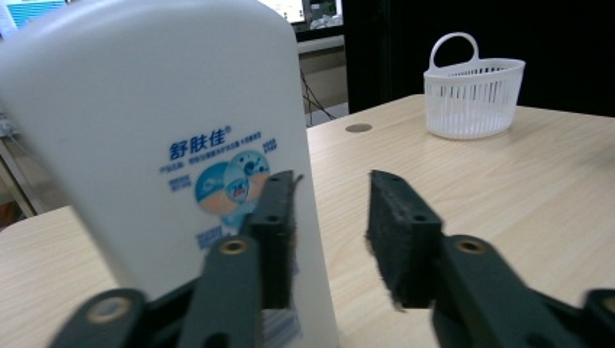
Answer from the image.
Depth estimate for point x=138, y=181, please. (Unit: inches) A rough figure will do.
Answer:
Roughly 4 inches
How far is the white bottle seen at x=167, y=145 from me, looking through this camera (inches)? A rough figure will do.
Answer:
Roughly 4 inches
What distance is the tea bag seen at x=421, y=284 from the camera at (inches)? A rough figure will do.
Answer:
I can't answer that: there isn't a tea bag in the photo.
